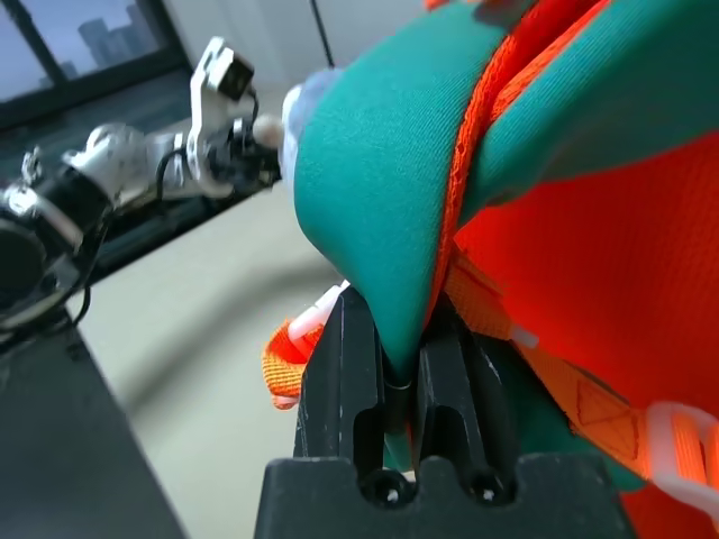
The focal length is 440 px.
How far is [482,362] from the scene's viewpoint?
0.303 ft

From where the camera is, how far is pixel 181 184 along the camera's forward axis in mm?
420

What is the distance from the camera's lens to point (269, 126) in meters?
0.391

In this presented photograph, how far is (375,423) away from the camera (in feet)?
0.269

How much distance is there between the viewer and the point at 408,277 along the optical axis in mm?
94

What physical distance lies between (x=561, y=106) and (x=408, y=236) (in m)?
0.038

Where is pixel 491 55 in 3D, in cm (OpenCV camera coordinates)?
(2.9, -4.5, 9.2)

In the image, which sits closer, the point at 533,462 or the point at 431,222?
the point at 533,462

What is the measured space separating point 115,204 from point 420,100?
37.9 centimetres

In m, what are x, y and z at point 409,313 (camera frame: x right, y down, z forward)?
(0.012, 0.010, 0.094)

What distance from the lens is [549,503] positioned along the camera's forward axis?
0.198 ft

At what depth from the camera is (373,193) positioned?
96 mm

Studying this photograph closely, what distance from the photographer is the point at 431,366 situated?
0.089 metres

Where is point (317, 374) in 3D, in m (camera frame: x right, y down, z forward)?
(-0.007, 0.022, 0.090)

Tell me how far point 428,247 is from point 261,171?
34.4 cm

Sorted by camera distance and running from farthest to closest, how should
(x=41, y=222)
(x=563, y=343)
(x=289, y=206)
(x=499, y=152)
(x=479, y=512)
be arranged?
(x=289, y=206) → (x=41, y=222) → (x=563, y=343) → (x=499, y=152) → (x=479, y=512)

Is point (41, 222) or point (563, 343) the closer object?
point (563, 343)

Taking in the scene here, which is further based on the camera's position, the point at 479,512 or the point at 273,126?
the point at 273,126

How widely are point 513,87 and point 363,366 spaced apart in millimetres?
64

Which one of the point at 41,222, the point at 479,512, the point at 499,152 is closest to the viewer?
the point at 479,512

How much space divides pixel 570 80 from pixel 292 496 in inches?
3.37

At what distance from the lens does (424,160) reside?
3.54 inches
